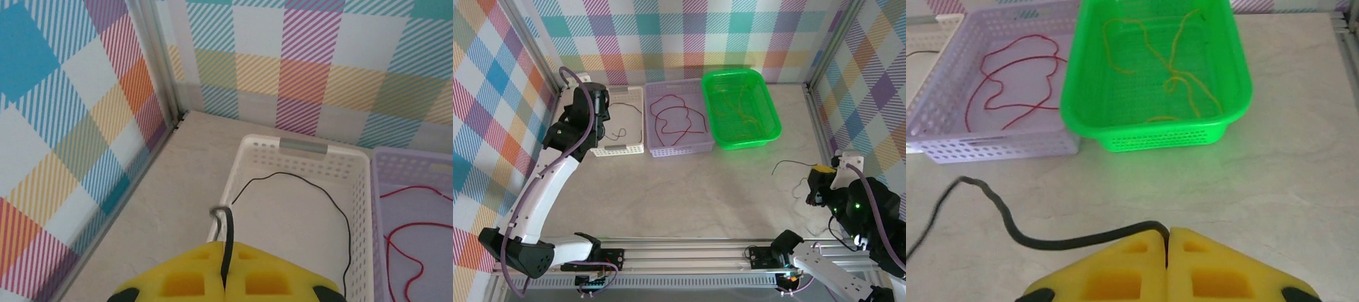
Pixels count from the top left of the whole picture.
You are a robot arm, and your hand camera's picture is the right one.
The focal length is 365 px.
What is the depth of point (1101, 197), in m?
0.513
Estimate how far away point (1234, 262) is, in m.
0.072
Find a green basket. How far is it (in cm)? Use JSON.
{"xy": [1164, 136], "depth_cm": 50.5}
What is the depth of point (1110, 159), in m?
0.553
